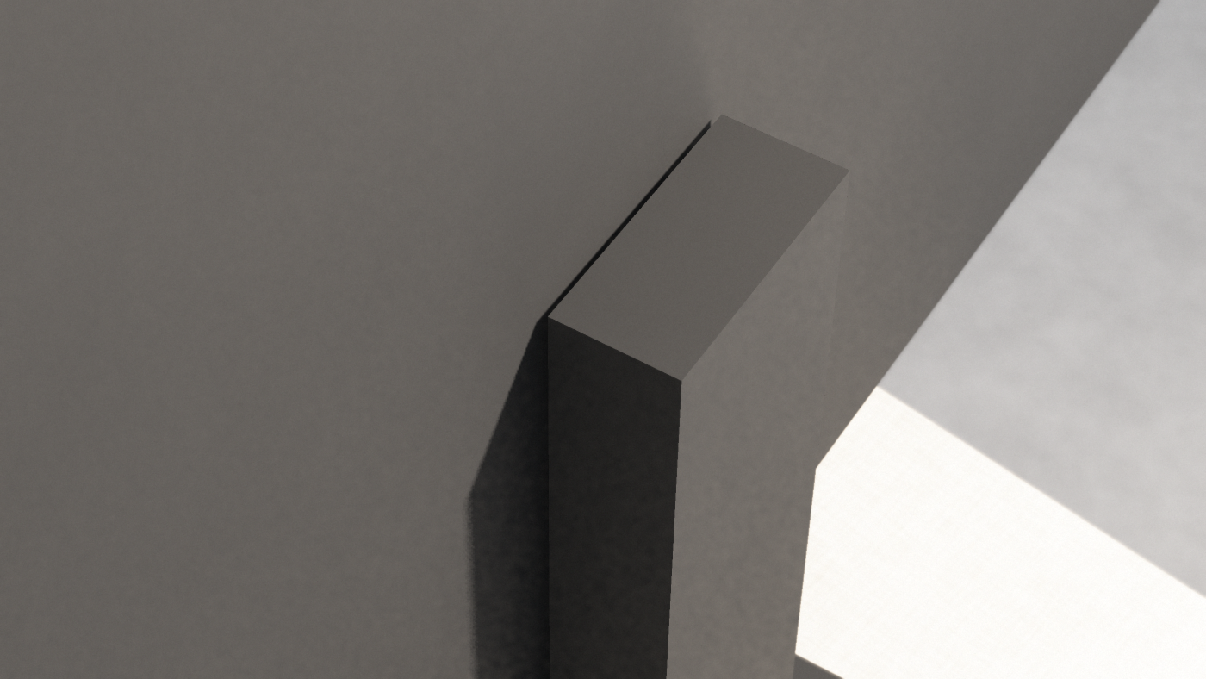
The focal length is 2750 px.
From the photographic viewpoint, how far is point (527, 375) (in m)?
0.447

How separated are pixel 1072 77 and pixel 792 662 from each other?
19.0cm

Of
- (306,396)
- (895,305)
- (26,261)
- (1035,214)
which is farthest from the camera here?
(1035,214)

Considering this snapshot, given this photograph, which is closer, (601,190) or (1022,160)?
(601,190)

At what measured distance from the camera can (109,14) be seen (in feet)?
0.973

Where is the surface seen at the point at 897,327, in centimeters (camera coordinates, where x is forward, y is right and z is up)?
(63.7, 6.8, 0.3)

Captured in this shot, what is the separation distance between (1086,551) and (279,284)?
1.455 feet

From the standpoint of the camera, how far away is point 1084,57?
686 millimetres

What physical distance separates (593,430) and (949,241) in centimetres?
21.2

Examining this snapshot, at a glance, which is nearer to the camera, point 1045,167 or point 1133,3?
point 1133,3

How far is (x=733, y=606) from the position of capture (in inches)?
20.18

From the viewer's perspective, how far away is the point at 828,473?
776mm

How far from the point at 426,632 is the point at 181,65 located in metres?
0.164

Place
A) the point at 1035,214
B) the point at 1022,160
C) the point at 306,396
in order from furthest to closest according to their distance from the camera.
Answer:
the point at 1035,214
the point at 1022,160
the point at 306,396

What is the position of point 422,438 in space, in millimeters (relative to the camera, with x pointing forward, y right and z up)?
(420, -28, -15)

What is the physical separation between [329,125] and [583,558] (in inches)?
5.91

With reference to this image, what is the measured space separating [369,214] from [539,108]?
0.045m

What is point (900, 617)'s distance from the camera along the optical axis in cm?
74.4

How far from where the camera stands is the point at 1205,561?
190.6 cm

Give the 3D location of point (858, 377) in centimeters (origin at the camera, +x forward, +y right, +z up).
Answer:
(62.6, 5.8, -0.9)

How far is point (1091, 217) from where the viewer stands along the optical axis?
6.959 feet

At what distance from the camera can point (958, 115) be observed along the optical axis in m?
0.607

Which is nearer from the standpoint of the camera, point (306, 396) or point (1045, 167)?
point (306, 396)
